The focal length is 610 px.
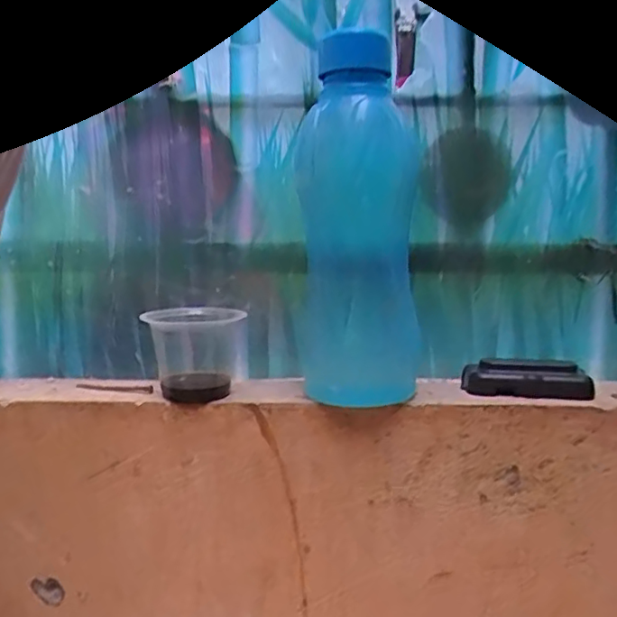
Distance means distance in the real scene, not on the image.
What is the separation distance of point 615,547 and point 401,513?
0.182m

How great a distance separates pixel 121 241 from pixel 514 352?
1.235ft

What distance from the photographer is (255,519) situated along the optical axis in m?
0.519

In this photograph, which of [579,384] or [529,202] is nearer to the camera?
[579,384]

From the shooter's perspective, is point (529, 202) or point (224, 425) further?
point (529, 202)

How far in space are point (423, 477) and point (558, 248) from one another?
24.2 centimetres

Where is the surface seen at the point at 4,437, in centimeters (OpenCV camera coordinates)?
(-25.8, 11.0, 51.5)

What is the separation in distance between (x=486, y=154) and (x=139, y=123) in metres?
0.318

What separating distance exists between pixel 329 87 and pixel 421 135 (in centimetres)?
10.9

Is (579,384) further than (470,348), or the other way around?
(470,348)

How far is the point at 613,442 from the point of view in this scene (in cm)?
48.9

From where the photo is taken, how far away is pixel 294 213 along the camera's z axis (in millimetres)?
543

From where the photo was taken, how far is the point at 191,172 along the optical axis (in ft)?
1.838

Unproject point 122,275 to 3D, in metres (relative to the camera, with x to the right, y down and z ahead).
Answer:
(-0.171, -0.030, 0.557)

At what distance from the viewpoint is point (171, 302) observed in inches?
22.43

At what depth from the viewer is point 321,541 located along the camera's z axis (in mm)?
522

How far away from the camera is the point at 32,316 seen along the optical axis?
0.561 metres

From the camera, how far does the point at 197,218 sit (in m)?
0.563

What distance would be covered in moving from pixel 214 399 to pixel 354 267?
0.535 ft

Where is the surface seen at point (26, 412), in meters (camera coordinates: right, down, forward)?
(-0.237, 0.087, 0.508)

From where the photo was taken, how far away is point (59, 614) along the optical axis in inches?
21.00
